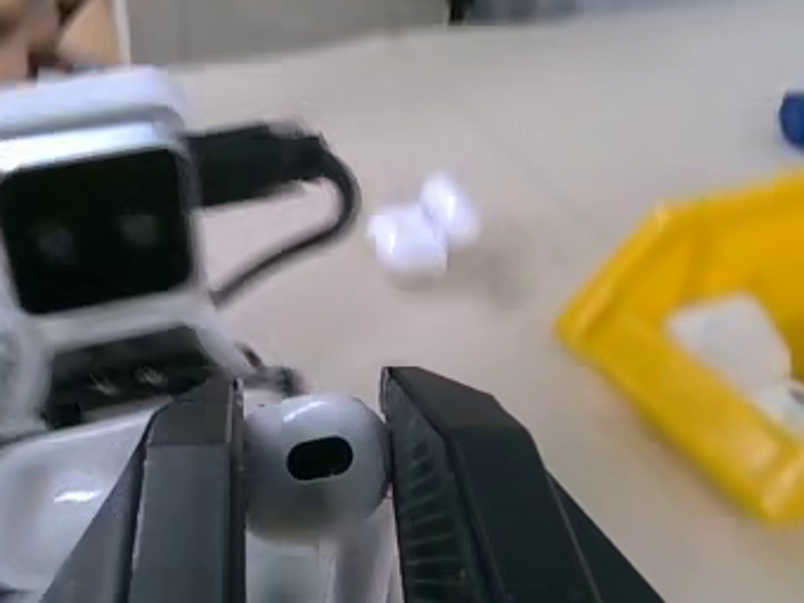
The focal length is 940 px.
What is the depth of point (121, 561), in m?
0.068
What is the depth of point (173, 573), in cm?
6.6
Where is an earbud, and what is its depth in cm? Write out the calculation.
Pixel: (315, 448)
Opposite edges: (316, 396), (316, 542)
Span in the image = 542 - 396 = 146 px
Real span ~ 1.6 cm
Distance = focal length * real span / span in the image = 940 * 1.6 / 146 = 10.3 cm
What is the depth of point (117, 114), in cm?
20.3
